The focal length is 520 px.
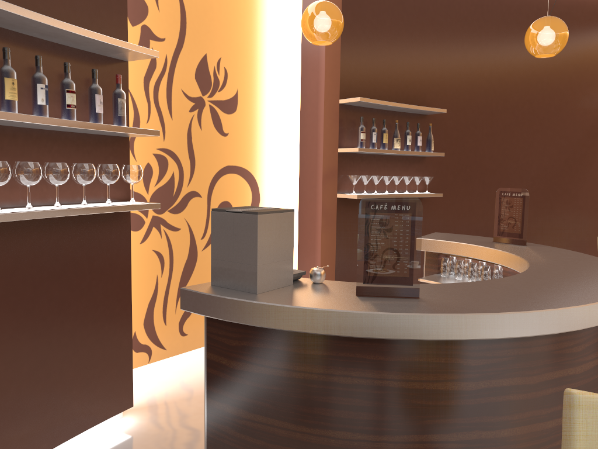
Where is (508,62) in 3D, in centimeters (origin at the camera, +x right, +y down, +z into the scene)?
(244, -189, 603)

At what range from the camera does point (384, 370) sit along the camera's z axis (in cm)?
196

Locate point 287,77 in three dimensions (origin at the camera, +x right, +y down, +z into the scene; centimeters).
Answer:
(-12, -151, 532)

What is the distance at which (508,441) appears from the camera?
2.04 m

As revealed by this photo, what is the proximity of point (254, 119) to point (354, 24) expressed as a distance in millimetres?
1277

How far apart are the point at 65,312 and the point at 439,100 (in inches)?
172

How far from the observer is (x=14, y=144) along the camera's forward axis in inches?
97.5

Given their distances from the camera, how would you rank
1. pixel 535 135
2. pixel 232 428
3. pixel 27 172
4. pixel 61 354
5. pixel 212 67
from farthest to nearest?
pixel 535 135 > pixel 212 67 > pixel 61 354 > pixel 27 172 > pixel 232 428

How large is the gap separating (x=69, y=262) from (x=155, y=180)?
1509mm

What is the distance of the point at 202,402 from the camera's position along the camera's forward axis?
360cm

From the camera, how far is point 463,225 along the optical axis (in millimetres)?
5979

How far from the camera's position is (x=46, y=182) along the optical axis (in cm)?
265

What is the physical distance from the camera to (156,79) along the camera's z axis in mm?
4144

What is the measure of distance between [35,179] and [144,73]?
1.93 m

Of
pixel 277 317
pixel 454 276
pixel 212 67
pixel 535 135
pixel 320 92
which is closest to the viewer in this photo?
pixel 277 317

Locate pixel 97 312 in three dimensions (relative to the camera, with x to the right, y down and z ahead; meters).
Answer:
(-1.17, 0.51, 3.01)

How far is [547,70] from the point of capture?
624 centimetres

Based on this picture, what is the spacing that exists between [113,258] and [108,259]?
3 centimetres

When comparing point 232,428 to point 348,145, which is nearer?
point 232,428

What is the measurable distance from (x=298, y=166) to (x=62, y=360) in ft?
10.9

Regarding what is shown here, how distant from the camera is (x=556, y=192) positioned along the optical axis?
6.46m

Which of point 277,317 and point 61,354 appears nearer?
point 277,317

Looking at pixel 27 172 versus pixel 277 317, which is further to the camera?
pixel 27 172
